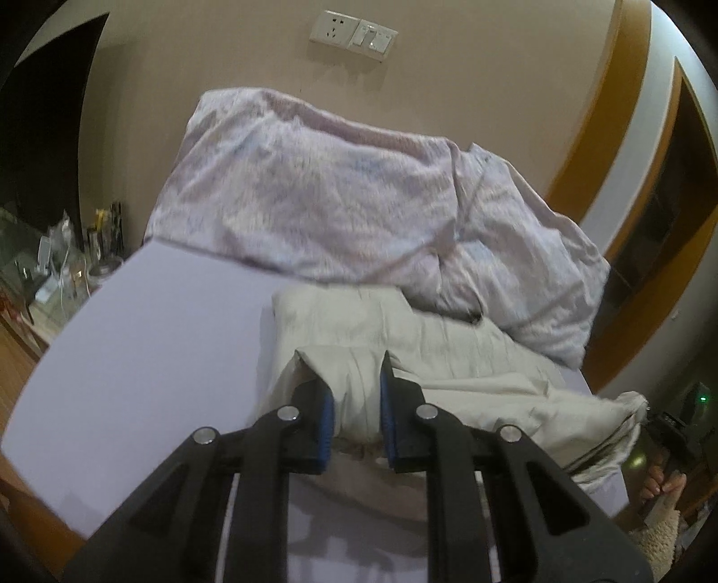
Camera-to-cream quilted puffer jacket seen at (x=404, y=332) range?
Answer: Approx. 36.5 cm
Point to a pale lavender bed sheet, then give the depth in centimetres.
Answer: (x=147, y=341), 27.3 cm
